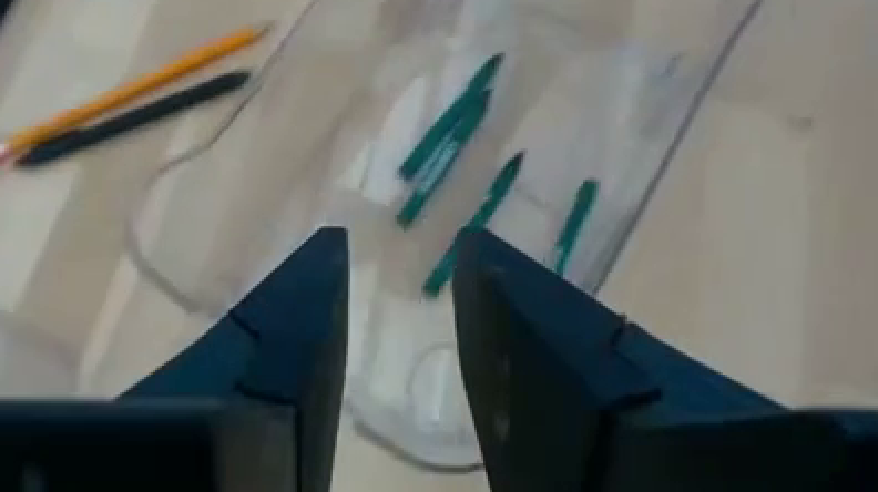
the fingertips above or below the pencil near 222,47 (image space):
Below.
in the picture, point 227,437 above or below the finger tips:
Below.
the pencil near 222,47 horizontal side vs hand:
Left.
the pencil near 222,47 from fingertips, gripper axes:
Left 8.1 cm, down 3.8 cm, forward 33.0 cm.
